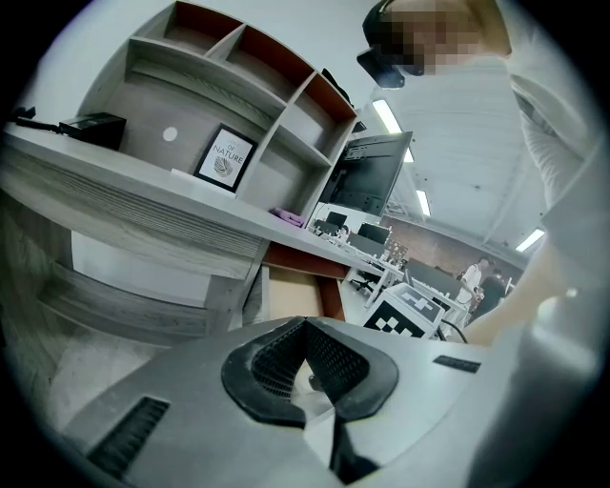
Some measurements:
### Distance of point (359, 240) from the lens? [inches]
100.9 in.

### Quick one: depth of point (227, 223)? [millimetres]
117 mm.

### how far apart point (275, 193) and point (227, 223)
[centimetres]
49.7 cm.

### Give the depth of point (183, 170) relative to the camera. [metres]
0.368 m.

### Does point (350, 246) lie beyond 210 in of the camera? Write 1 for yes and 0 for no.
0

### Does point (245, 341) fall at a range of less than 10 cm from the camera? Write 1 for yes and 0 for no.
1

